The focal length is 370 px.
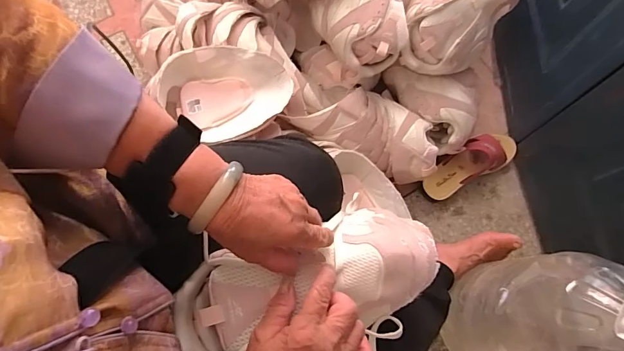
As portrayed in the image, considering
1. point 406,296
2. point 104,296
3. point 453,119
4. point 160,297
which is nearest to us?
point 104,296

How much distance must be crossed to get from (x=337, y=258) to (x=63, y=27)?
28.9 centimetres

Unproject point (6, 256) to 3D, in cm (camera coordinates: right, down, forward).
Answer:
(-14.5, 3.8, 17.8)

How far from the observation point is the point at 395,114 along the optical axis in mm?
724

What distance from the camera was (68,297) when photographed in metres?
0.20

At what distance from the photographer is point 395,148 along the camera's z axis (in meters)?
0.70

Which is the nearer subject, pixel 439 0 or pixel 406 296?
pixel 406 296

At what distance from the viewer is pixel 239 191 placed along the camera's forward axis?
11.70 inches

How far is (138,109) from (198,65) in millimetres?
427

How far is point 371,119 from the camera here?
699 mm

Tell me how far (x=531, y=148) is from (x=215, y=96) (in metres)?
0.63

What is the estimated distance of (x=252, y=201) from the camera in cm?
29.7

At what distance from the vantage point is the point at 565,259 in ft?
1.62

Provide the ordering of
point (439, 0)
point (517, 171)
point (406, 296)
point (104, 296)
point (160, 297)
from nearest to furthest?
point (104, 296)
point (160, 297)
point (406, 296)
point (439, 0)
point (517, 171)

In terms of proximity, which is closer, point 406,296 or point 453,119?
point 406,296

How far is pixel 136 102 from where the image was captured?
259 mm

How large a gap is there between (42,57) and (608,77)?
0.69 m

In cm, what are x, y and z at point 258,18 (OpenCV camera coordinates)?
(-10.5, -30.7, 73.1)

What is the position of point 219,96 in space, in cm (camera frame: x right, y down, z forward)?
(-16.4, -14.1, 66.6)

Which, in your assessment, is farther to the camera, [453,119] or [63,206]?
[453,119]

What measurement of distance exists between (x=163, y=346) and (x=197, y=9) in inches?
24.82

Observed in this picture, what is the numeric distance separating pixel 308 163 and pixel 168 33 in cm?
54.1

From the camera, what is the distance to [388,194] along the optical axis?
0.69 meters
